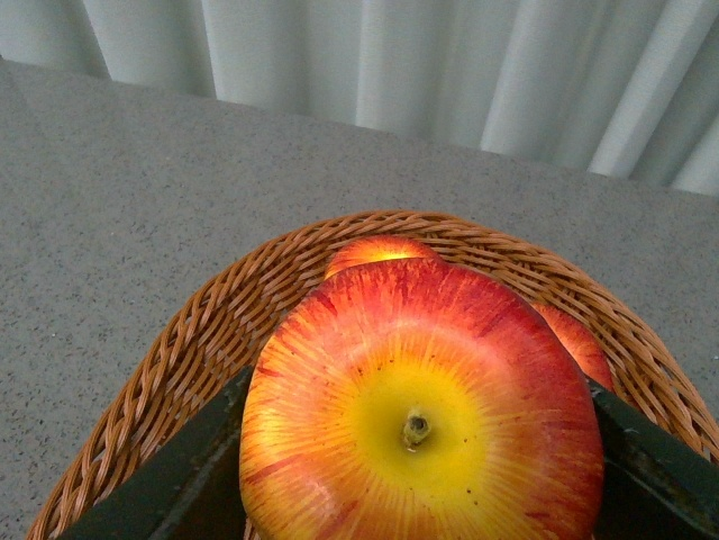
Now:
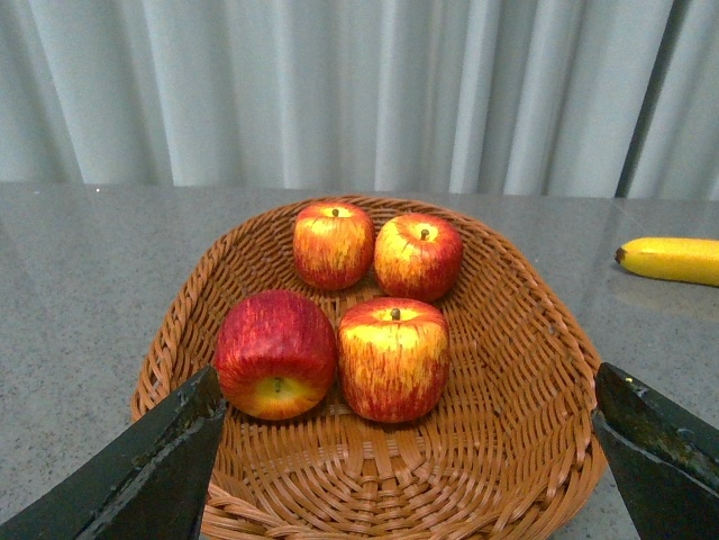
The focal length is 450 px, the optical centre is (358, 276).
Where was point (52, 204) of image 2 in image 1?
[63, 110]
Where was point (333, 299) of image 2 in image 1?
hidden
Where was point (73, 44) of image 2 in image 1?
out of view
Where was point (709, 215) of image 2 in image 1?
out of view
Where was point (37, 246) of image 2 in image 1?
[19, 186]
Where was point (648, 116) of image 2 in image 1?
out of view
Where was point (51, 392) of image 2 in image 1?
out of view
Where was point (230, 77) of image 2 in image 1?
out of view
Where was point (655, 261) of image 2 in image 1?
out of view
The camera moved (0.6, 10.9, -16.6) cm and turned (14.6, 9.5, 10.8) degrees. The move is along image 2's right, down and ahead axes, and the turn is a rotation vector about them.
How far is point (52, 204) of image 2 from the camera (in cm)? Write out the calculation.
In image 1: (63, 110)
Lens distortion: small
Without the rotation = (63, 110) rotated by (-14.6, -9.5, -10.8) degrees = (-58, 287)
Parallax in x = -58 - 52 = -110 px
Pixels from centre = -58 - 358 = -416 px
Depth = (focal length * move right - pixels from centre * move ahead) / parallax = (450 * 0.6 - (-416) * (-16.6)) / (-110) = (270 - 6905.6) / (-110) = -6635.6 / (-110) = 60.3 cm
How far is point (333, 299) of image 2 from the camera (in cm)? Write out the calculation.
In image 1: hidden, so can't triangulate
Depth by eye ≈ 38.1 cm
